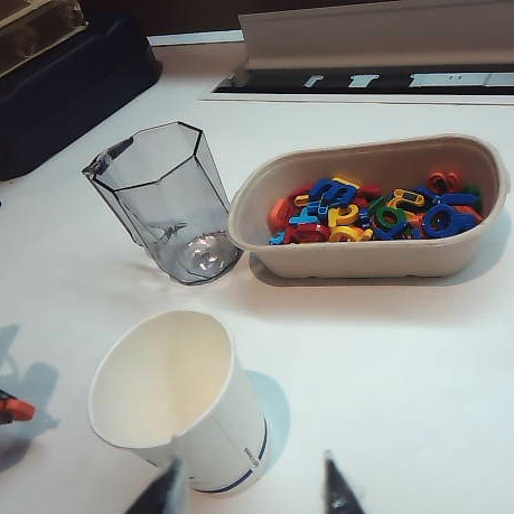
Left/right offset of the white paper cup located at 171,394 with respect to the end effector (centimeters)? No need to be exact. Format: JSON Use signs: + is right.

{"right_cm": -6}

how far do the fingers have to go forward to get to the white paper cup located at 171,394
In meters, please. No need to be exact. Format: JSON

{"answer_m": 0.14}

